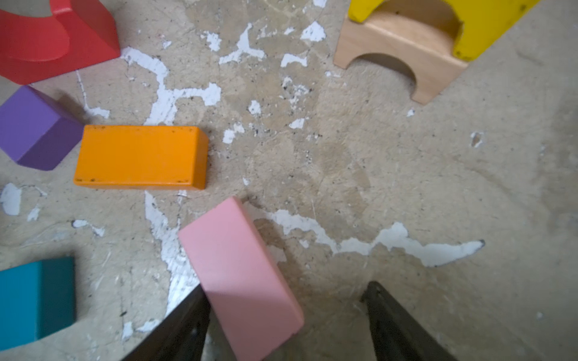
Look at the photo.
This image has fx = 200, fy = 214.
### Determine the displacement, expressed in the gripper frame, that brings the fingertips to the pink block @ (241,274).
Left by 0.7 in, up by 0.6 in, back by 0.1 in.

